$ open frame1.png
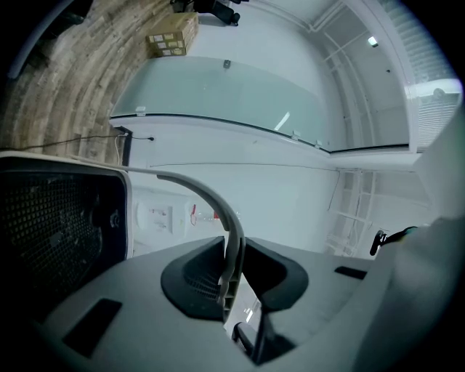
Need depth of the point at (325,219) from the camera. The depth is 1477 millimeters.
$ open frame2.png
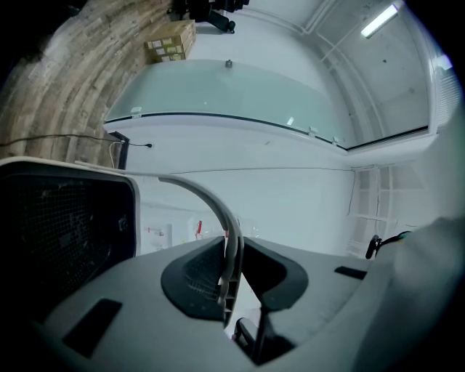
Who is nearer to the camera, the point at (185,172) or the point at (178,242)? The point at (178,242), it seems.
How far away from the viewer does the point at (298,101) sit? It's 754 millimeters away.
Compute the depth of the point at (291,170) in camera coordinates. Maybe 995 millimeters.
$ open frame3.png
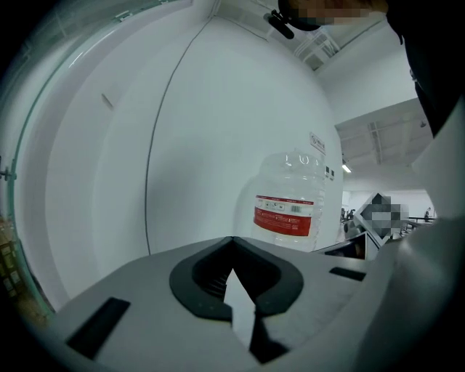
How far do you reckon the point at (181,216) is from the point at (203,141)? Roughly 310 millimeters in a straight line.
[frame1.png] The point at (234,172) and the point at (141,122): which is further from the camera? The point at (234,172) is more distant.
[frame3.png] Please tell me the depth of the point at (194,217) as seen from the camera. 395 millimeters, roughly.
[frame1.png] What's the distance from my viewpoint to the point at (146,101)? I'd say 602 millimeters.
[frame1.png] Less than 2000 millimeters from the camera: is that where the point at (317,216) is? yes
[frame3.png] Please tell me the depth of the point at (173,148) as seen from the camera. About 382 millimeters.
